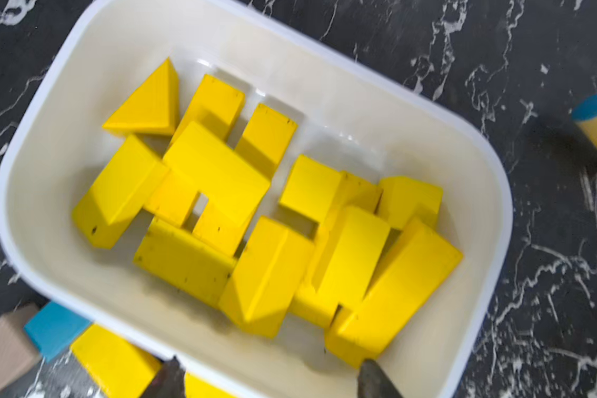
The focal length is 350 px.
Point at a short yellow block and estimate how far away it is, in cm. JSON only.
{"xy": [134, 173], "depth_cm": 21.3}
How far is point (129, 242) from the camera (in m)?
0.226
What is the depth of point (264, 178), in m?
0.212
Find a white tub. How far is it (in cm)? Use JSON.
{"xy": [158, 17], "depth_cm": 19.6}
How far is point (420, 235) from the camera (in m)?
0.199
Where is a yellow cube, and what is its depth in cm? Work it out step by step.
Location: (172, 256)
Opposite edges: (143, 238), (226, 283)
Span in pixels = sqrt((226 - 143)^2 + (283 - 238)^2) = 94 px
Real span ≈ 5.7 cm
Depth = focal length * real span / span in pixels = 350 * 5.7 / 94 = 21.2 cm
